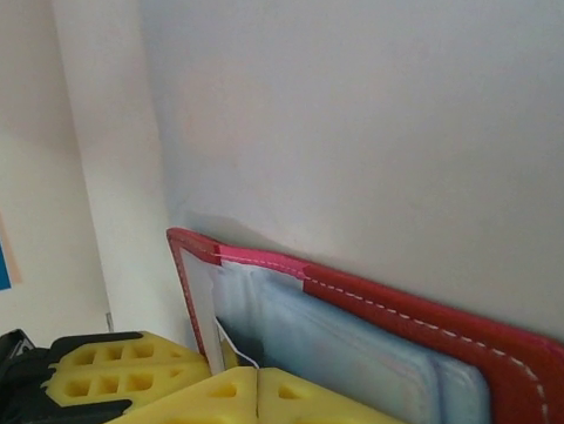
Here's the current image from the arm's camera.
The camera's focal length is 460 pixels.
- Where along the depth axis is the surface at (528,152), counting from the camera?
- 5.5 cm
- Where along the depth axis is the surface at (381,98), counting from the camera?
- 7.5 cm
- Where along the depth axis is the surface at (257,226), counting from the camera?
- 12.8 cm
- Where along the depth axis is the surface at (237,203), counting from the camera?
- 13.8 cm
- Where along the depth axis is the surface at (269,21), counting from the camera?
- 10.2 cm
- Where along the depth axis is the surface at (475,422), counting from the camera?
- 6.5 cm
